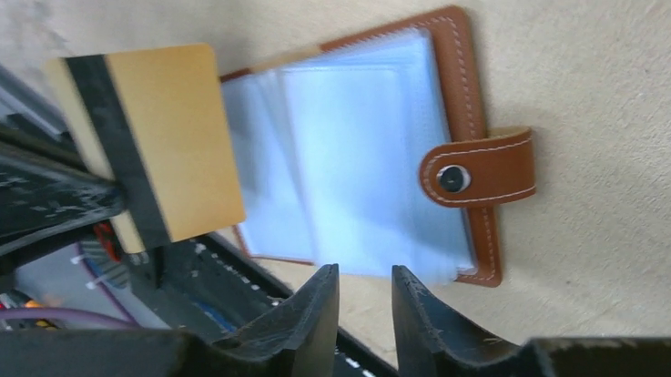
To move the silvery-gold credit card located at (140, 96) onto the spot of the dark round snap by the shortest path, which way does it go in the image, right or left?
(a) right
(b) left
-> (a)
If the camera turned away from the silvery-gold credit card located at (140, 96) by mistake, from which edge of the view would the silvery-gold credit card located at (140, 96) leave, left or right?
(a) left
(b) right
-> (a)
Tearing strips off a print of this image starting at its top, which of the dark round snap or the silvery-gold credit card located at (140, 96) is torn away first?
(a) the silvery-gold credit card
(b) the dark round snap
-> (a)
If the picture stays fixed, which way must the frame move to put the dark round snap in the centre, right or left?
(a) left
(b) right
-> (b)
